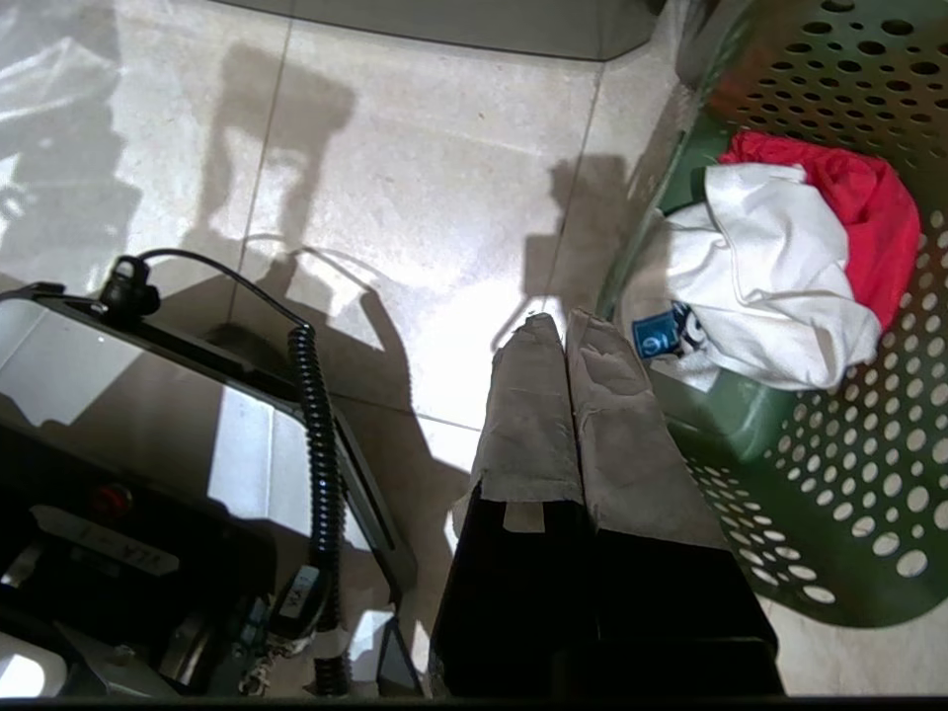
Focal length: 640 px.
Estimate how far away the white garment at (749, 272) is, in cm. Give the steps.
Physical size ≈ 20.5 cm
Endpoints: (749, 163), (749, 376)
Size in the image = 376 - 163 = 213 px
Distance = focal length × physical size / size in the image = 640 × 20.5 / 213 = 61.6 cm
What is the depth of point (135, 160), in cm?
71.8
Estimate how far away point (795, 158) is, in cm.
59.2
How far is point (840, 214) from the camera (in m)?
0.576
